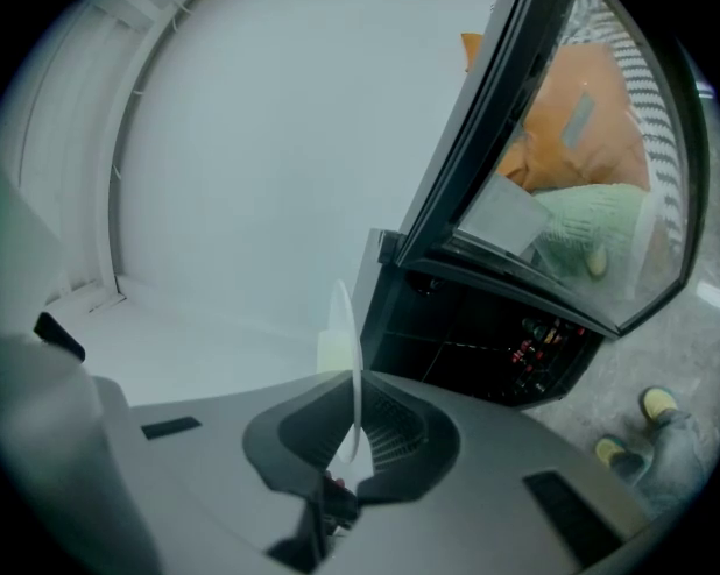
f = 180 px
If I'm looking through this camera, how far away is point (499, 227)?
Point (499, 227) sits about 14.4 centimeters away.
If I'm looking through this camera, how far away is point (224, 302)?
Point (224, 302) sits about 76.4 centimeters away.
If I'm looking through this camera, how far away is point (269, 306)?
Point (269, 306) sits about 77.2 centimeters away.
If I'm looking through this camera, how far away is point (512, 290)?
Point (512, 290) sits about 15.8 centimeters away.
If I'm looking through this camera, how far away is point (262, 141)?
Point (262, 141) sits about 52.3 centimeters away.
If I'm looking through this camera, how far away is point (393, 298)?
Point (393, 298) sits about 23.1 centimeters away.
